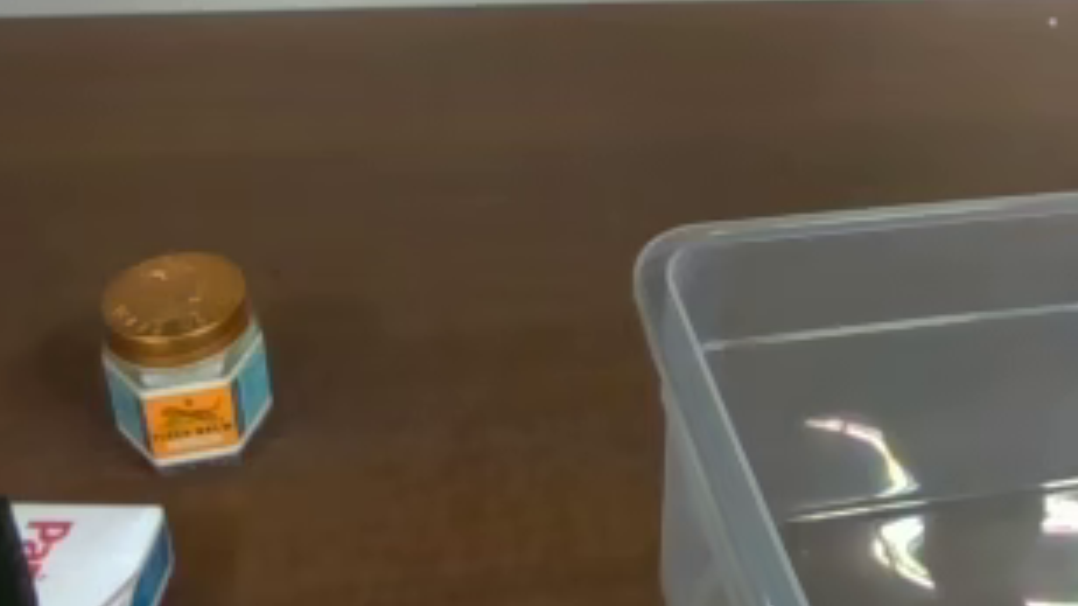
Looking through the camera, the small jar near 187,352 is about 30.5 centimetres away.
Looking through the camera, the container near 950,369 is about 29.6 centimetres away.
Measured point to point, the small jar near 187,352 and the container near 950,369 are 20.2 centimetres apart.
The small jar near 187,352 is roughly 4.1 centimetres across.
